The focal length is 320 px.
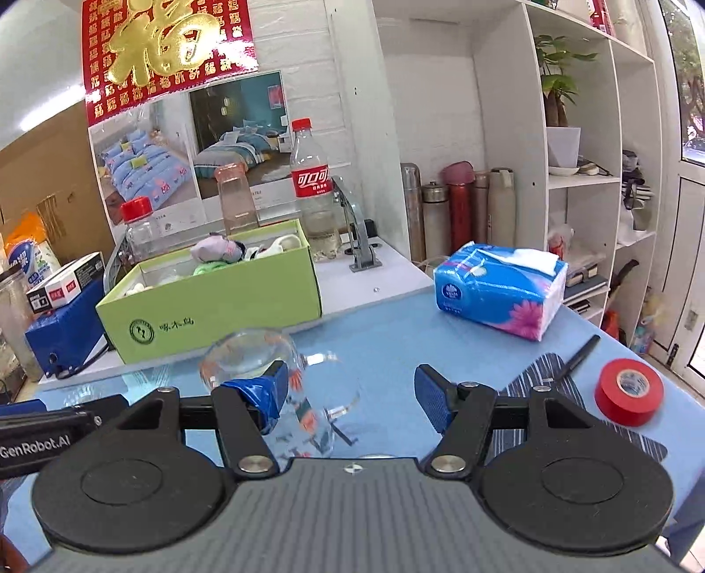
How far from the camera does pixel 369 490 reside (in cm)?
5.0

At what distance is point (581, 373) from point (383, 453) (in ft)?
0.67

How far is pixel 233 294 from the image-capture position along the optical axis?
35.4 cm

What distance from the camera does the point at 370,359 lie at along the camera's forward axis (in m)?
0.34

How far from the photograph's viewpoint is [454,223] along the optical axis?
2.373 feet

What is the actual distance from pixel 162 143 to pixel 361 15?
42.9cm

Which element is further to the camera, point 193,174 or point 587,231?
point 587,231

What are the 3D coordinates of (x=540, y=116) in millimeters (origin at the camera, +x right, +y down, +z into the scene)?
(366, -335, 503)

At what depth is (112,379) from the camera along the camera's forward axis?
0.35 meters

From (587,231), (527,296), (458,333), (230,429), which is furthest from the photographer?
(587,231)

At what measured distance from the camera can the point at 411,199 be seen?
2.199 ft

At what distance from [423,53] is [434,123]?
174 millimetres

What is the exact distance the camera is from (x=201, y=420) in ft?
0.26

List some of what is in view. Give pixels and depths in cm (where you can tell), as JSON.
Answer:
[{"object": "tissue pack", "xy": [498, 289], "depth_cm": 31.9}, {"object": "red tape roll", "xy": [628, 390]}]

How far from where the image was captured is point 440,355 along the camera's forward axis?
324 millimetres

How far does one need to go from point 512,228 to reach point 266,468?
75.5 centimetres

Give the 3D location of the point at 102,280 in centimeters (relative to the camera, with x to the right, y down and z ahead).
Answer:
(-47.2, -1.3, 48.4)

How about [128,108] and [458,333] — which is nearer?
[458,333]
